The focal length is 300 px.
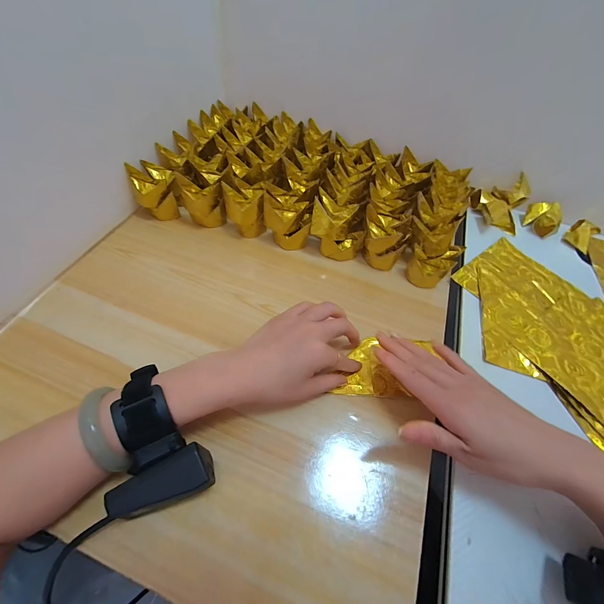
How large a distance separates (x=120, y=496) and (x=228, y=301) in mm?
206

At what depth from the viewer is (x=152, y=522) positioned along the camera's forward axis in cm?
23.1

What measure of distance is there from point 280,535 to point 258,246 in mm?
325

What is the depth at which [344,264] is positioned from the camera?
1.351 ft

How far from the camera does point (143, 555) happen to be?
0.219m

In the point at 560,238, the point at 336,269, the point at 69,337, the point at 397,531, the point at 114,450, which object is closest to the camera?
the point at 114,450

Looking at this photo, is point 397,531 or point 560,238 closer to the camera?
point 397,531

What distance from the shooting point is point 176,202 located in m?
0.425

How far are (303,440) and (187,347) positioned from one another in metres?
0.152

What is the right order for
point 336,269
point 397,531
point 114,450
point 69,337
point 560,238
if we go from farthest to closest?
point 560,238 → point 336,269 → point 69,337 → point 397,531 → point 114,450

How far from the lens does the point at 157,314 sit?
1.111ft

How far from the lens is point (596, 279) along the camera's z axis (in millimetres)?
428

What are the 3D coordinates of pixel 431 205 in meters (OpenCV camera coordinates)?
(0.186, -0.139, 0.425)

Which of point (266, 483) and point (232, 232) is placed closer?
point (266, 483)

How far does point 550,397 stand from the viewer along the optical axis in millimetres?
313

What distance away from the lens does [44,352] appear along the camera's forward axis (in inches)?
12.00

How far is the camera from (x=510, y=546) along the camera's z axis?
233 mm

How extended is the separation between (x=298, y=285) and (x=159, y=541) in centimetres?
27.8

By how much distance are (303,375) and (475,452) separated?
0.142 metres

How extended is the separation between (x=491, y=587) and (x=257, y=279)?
0.351m

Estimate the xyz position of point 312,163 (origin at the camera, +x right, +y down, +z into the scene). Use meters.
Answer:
(0.016, -0.220, 0.473)

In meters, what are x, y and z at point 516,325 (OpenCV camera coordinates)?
(0.256, 0.028, 0.356)

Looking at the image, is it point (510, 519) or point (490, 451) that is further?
point (510, 519)
